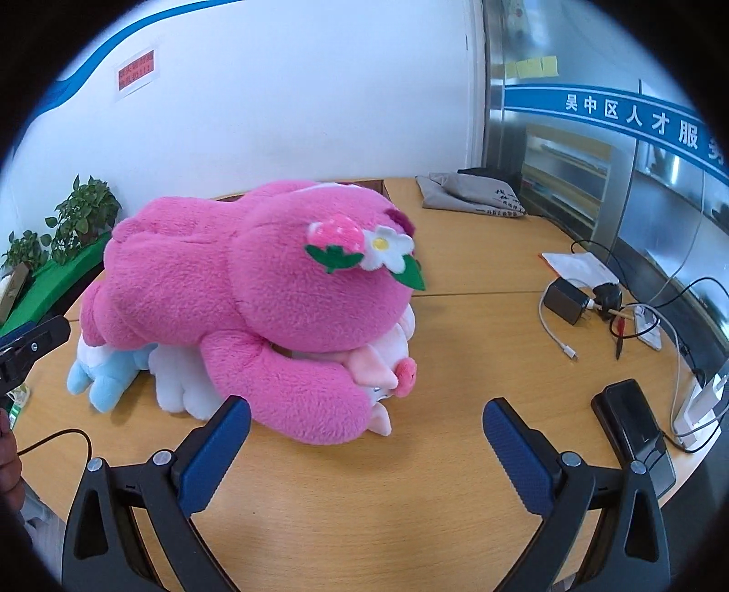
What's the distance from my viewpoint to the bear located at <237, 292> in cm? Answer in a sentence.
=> It's about 17.4cm away.
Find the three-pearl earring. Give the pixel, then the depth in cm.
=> There isn't a three-pearl earring in this view.
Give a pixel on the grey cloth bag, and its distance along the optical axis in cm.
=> <474, 194>, 69.8cm
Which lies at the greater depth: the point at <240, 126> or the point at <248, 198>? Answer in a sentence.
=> The point at <240, 126> is deeper.
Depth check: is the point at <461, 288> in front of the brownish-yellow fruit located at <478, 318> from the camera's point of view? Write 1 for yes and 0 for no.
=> I can't spot any brownish-yellow fruit.
